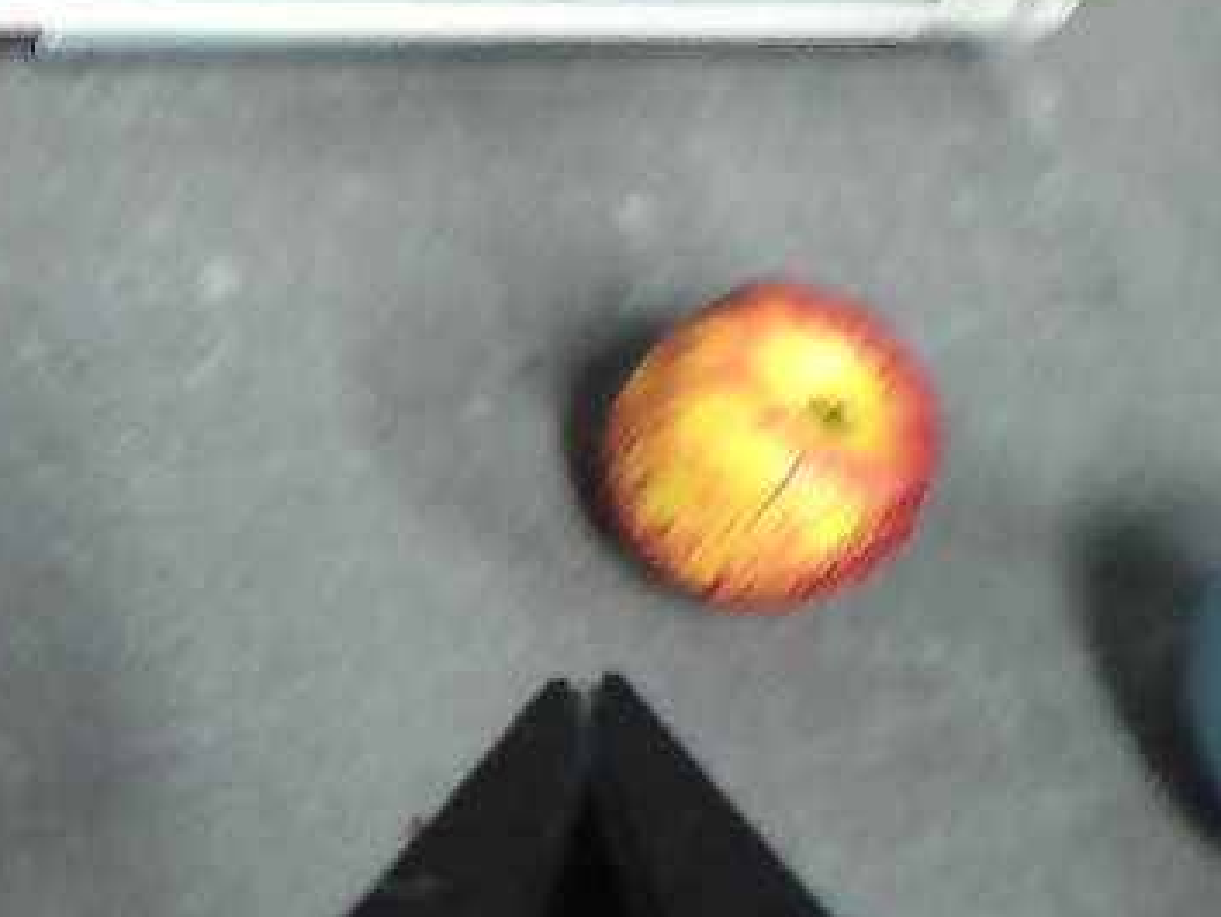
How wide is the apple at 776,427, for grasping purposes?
3.1 inches
